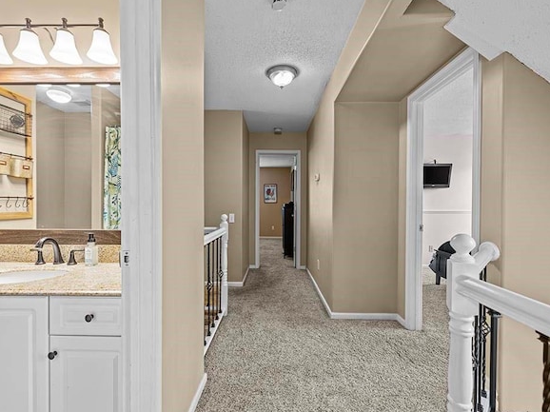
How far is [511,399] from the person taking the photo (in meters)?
1.65

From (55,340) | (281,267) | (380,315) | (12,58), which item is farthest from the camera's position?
(281,267)

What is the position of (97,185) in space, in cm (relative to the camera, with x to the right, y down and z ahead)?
(-109, -13, 195)

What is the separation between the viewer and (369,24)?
1999 millimetres

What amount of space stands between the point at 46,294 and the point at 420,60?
8.64 ft

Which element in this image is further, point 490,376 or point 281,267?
point 281,267

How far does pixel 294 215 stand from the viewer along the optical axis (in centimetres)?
609

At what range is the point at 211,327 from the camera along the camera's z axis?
9.28 ft

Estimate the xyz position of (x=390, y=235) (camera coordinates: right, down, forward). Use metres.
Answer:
(1.19, 0.31, 3.28)

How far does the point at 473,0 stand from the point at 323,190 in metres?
2.78

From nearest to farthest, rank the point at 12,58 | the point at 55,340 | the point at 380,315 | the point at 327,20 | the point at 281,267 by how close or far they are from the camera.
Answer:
the point at 55,340
the point at 12,58
the point at 327,20
the point at 380,315
the point at 281,267

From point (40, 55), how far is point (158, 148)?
132 centimetres

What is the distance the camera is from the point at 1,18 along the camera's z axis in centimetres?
186

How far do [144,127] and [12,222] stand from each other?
4.58ft

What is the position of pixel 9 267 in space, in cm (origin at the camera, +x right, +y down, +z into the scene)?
(-143, 34, 170)

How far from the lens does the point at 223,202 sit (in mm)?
4405

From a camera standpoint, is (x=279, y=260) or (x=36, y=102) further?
(x=279, y=260)

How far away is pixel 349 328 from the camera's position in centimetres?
298

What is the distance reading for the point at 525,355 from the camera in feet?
5.45

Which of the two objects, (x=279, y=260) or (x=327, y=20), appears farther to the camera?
(x=279, y=260)

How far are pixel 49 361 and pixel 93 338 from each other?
0.66 ft

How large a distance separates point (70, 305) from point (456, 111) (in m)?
5.07

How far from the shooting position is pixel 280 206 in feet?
35.2
